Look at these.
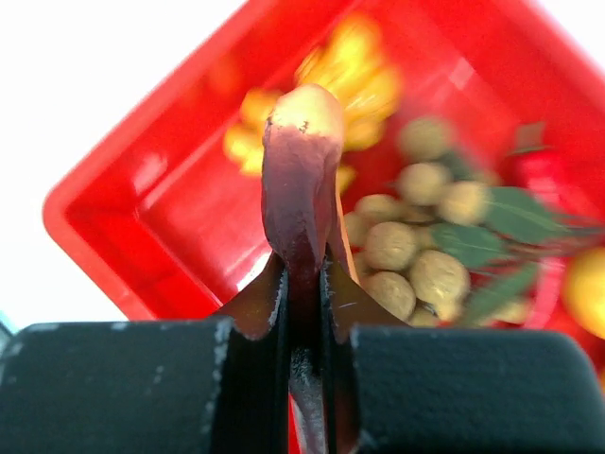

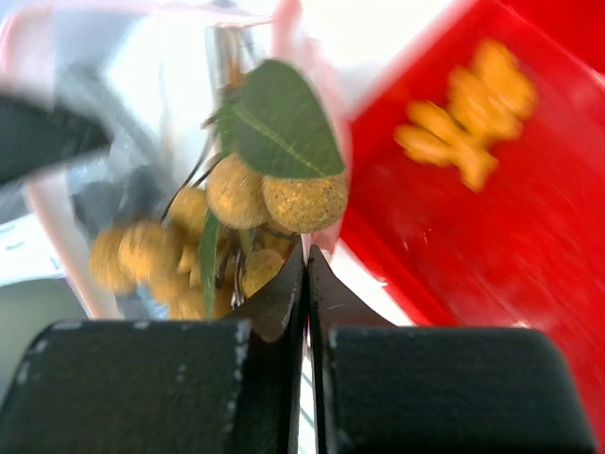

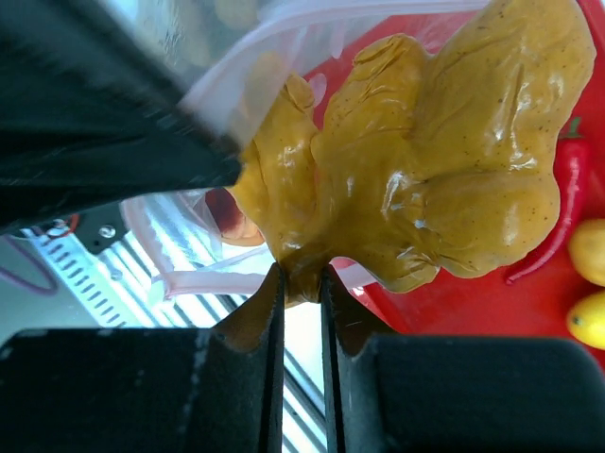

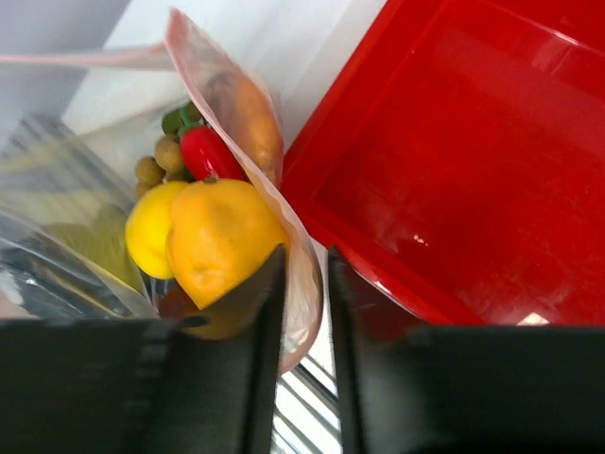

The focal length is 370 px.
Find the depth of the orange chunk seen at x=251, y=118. 252 millimeters.
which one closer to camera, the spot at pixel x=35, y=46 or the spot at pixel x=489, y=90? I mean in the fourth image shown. The spot at pixel x=489, y=90.
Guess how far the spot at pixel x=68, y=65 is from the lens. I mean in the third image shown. 65 millimeters.
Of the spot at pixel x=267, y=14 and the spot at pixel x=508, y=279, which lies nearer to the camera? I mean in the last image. The spot at pixel x=508, y=279.
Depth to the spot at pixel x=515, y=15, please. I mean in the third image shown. 93 millimeters.
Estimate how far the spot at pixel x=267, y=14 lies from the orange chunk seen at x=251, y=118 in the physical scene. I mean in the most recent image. 271 millimeters.
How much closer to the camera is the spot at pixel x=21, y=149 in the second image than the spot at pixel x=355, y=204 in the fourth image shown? 249 millimeters.
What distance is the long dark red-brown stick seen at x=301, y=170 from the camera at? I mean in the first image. 103 millimeters.
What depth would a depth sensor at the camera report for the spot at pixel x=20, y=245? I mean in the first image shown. 284 millimeters.
